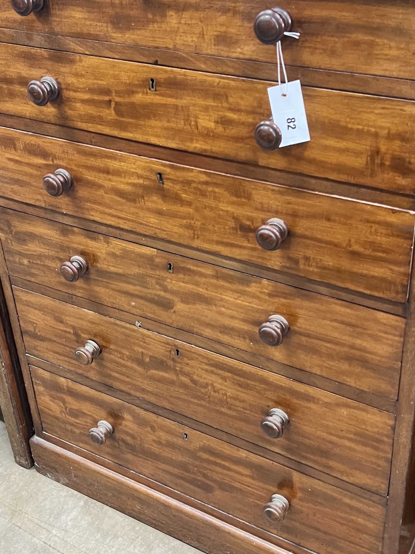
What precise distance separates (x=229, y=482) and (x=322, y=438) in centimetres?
29

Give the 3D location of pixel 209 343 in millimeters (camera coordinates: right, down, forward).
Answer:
(4, 125, 1301)

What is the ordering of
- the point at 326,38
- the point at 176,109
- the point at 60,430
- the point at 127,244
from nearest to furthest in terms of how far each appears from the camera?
the point at 326,38
the point at 176,109
the point at 127,244
the point at 60,430

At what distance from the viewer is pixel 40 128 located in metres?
1.26

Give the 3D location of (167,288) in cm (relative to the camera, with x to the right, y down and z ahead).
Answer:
(-7, 2, 130)

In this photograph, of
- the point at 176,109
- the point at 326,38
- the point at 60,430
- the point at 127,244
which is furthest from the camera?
the point at 60,430

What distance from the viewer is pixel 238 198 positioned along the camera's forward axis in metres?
1.10

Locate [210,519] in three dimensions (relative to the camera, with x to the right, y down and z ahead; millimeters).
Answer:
(7, 526, 1525)

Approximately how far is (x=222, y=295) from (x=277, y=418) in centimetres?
24

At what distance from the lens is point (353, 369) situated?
1.14 m

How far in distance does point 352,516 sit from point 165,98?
32.5 inches

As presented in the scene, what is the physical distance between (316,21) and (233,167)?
0.88 ft

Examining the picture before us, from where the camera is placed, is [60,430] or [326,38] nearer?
[326,38]

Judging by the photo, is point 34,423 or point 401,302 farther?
point 34,423

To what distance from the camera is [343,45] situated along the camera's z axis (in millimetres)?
894

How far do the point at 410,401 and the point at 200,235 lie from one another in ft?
1.43

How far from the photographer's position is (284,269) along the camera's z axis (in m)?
1.12

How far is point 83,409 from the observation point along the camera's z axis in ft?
5.30

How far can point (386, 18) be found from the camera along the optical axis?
85cm

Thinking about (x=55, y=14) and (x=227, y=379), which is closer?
(x=55, y=14)

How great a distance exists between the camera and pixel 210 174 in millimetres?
1108

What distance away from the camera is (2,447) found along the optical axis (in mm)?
1853

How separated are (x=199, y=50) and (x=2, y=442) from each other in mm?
1279
